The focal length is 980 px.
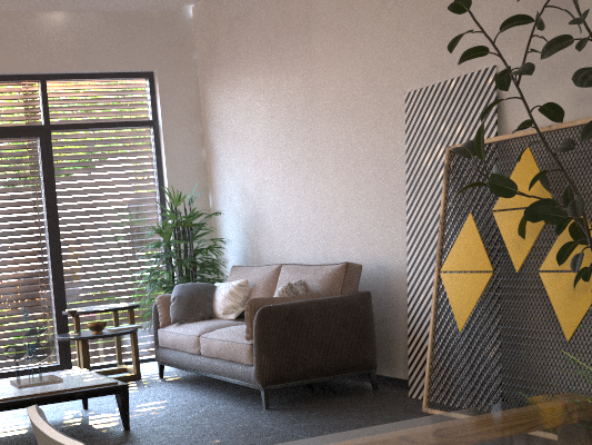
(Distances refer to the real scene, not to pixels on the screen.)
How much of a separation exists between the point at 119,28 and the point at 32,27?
863mm

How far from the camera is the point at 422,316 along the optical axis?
21.2 feet

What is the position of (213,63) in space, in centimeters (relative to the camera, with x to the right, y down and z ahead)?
(-81, -155, 963)

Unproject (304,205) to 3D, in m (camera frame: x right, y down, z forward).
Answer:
(0.07, -0.14, 8.14)

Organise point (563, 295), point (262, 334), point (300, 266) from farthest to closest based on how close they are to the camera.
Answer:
point (300, 266), point (262, 334), point (563, 295)

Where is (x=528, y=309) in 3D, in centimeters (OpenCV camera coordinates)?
(133, 50, 577)

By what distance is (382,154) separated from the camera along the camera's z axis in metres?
7.02

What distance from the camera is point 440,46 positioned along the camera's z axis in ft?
20.7

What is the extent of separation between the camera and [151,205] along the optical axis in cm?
991

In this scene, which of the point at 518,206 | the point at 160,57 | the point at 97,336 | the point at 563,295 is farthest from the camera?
the point at 160,57

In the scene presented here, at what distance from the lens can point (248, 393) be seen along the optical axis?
7292mm

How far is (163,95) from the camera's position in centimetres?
985

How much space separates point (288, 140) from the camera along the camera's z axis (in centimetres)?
832

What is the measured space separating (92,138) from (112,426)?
4029 millimetres

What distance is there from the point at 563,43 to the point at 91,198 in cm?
619

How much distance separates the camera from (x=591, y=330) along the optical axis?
533 cm

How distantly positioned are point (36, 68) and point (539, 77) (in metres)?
5.40

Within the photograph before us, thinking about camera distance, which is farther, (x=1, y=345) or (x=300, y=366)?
(x=1, y=345)

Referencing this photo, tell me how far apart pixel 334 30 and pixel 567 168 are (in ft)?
9.07

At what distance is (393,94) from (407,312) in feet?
4.95

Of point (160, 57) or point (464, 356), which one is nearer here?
point (464, 356)

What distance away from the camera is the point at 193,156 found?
9962 mm

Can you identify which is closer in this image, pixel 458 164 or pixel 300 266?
pixel 458 164
